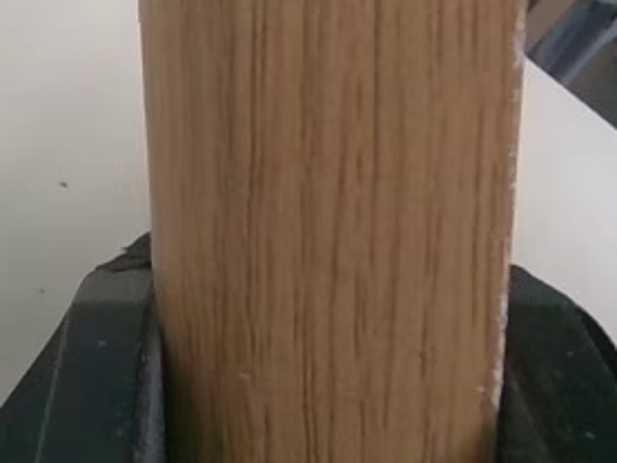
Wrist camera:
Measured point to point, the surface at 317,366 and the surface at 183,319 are 1.2 centimetres apart.
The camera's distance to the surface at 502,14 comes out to 6.9 centimetres.
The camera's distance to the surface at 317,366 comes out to 7.0 centimetres.
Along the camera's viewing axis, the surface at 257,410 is 7.1 centimetres out.
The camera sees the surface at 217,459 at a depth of 7.4 centimetres.
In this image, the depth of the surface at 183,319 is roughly 7.3 centimetres.
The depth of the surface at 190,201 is 7.1 centimetres.
